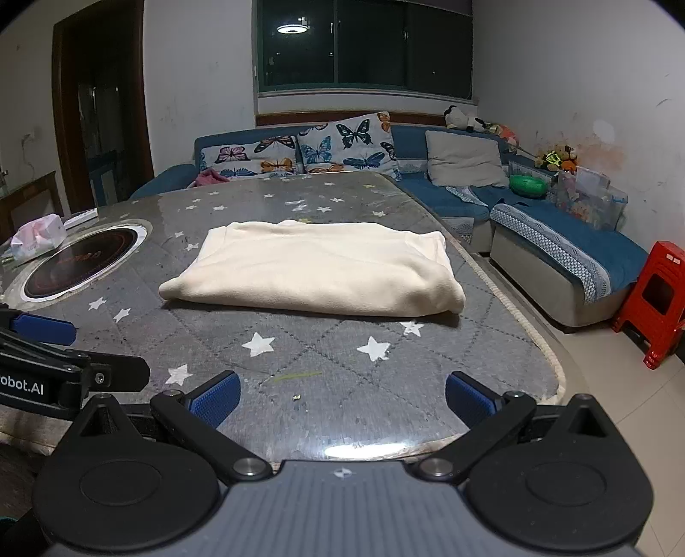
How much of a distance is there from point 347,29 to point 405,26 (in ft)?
1.89

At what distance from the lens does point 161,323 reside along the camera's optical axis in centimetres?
26.4

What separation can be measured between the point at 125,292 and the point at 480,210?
5.755ft

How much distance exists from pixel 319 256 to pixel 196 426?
0.25 metres

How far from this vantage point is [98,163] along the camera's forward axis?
2.42 meters

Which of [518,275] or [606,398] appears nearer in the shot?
[606,398]

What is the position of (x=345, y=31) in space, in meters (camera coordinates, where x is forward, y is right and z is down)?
(2.164, 0.035, -2.428)

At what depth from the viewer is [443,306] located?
256 millimetres

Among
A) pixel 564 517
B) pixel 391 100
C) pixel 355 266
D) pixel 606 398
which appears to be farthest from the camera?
pixel 391 100

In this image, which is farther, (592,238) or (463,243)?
(592,238)

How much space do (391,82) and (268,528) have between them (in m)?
3.27

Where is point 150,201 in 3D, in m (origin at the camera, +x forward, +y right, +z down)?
(0.640, -0.459, -0.230)

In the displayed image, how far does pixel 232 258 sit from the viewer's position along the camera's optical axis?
1.037 ft

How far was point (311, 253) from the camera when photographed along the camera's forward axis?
31.3 cm

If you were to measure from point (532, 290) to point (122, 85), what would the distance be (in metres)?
4.47

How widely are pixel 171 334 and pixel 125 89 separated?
4157 millimetres

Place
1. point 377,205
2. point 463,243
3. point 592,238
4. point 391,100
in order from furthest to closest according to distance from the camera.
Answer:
point 391,100, point 592,238, point 377,205, point 463,243

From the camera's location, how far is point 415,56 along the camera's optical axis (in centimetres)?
236.9

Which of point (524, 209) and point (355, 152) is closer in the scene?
point (524, 209)

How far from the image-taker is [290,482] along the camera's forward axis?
0.171ft

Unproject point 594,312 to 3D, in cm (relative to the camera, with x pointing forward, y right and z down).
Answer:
(113.7, 117.3, 7.0)

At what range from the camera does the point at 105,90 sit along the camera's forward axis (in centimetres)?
242.9

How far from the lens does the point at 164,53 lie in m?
1.45
